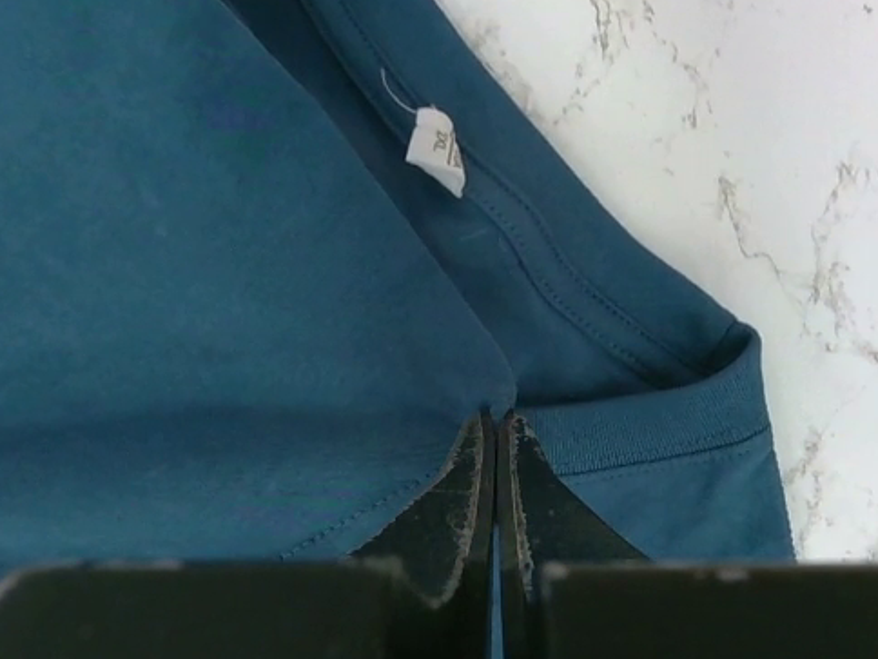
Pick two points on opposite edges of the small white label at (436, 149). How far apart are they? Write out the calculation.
True span ~ 1.3 cm
Opposite edges: (409, 143), (461, 156)
Apparent span = sqrt((461 - 409)**2 + (156 - 143)**2) = 54 px
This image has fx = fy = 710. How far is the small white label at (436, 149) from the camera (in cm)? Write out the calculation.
Depth = focal length * true span / apparent span = 710 * 1.3 / 54 = 17.1 cm
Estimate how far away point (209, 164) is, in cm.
16.9
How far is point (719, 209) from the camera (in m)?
0.180
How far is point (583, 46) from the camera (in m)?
0.176
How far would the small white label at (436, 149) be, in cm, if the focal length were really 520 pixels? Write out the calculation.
Depth = focal length * true span / apparent span = 520 * 1.3 / 54 = 12.5 cm
